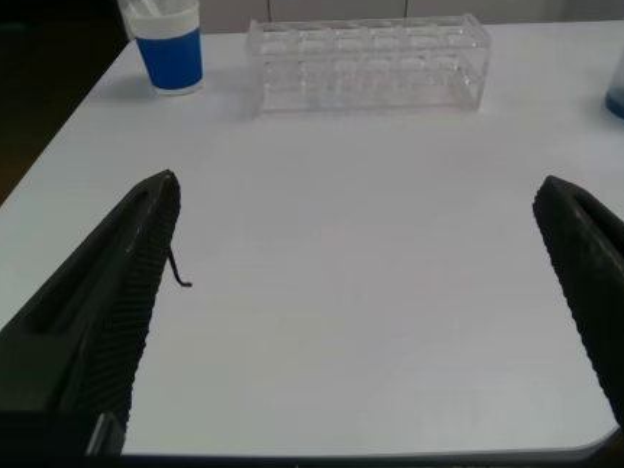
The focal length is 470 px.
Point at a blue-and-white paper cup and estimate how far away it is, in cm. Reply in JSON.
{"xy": [168, 32], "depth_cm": 48.1}
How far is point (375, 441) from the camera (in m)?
0.237
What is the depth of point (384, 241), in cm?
34.3
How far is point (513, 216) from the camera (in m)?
0.360
